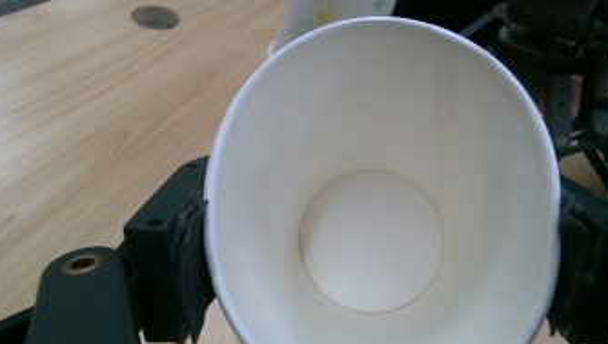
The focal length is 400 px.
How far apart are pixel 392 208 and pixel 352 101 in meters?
0.036

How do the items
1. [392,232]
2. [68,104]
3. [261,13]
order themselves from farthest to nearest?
[261,13], [68,104], [392,232]

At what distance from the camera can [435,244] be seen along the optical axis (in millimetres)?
108

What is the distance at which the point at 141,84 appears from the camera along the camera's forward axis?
35.8 cm

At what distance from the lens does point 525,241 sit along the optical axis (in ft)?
0.268

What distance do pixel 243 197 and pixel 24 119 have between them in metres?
0.295

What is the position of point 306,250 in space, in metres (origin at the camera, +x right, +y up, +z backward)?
(0.001, -0.023, -0.117)

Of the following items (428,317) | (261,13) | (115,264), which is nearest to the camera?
(115,264)

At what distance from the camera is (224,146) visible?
3.29 inches

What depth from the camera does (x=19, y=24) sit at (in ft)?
1.231

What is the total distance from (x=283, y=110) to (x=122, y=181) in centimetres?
23.1

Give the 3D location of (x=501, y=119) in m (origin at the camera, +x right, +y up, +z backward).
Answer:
(0.043, 0.012, -0.084)

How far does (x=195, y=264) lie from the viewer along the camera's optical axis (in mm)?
77

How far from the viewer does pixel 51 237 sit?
0.814 ft

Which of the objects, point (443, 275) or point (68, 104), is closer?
point (443, 275)

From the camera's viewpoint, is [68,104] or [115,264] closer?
[115,264]

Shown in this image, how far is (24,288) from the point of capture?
225 millimetres

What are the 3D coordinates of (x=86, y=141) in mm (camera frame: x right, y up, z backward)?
(-164, 23, -303)

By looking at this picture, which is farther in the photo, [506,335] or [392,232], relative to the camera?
[392,232]

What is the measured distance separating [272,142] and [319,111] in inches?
0.59

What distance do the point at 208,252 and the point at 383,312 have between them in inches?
2.13

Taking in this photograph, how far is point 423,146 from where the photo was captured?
10.6 centimetres

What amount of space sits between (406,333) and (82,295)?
2.68 inches
